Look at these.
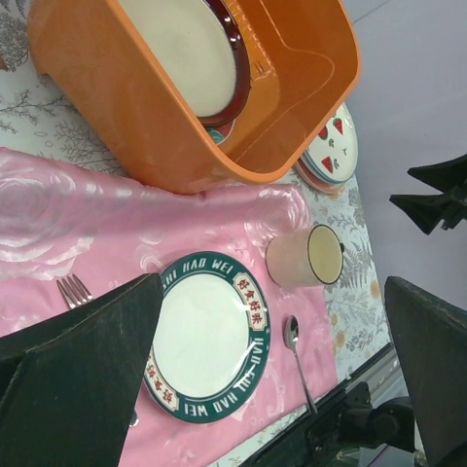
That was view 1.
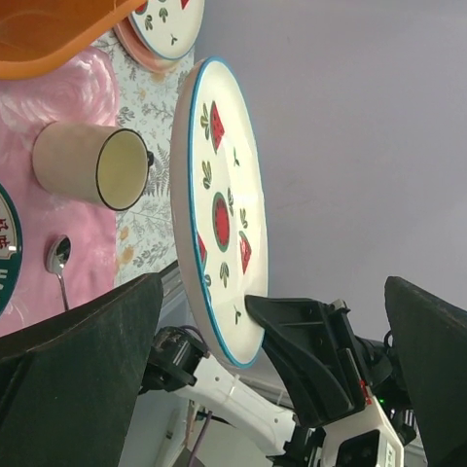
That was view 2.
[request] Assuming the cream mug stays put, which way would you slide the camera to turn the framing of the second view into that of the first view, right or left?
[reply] Left
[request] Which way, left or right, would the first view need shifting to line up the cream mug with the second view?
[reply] Left
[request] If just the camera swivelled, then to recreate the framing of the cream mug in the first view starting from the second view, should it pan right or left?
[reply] Left
